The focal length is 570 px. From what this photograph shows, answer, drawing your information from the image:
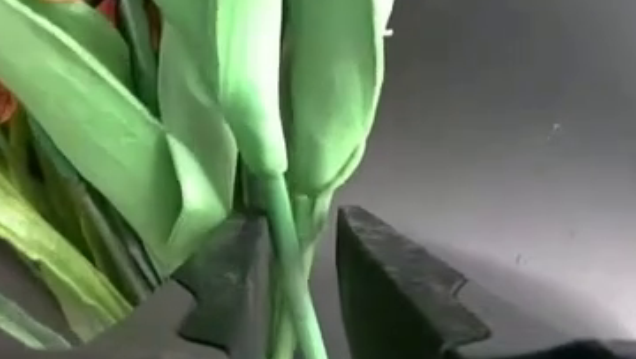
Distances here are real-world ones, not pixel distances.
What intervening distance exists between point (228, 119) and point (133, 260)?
3.4 cm

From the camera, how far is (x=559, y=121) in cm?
16.1

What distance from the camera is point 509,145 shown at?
0.157 metres

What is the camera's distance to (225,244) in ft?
0.279

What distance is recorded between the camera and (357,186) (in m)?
0.142

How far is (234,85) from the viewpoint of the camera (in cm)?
8.9

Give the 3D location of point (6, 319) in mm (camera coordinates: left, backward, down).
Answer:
(59, -105, 27)

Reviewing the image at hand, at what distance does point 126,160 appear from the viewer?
93mm

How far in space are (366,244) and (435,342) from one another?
0.025 meters

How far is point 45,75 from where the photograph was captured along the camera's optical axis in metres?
0.083

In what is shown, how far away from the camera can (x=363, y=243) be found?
8.8 centimetres

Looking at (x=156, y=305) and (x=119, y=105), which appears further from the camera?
(x=119, y=105)

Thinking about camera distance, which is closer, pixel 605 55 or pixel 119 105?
pixel 119 105

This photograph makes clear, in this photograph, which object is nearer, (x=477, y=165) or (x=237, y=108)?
(x=237, y=108)

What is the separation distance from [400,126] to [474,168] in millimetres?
26

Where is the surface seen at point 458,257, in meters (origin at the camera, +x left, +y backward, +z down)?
(-0.037, -0.162, 0.021)

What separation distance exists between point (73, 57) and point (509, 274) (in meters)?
0.134

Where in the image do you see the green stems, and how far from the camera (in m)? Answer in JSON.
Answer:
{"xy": [287, 342], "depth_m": 0.120}
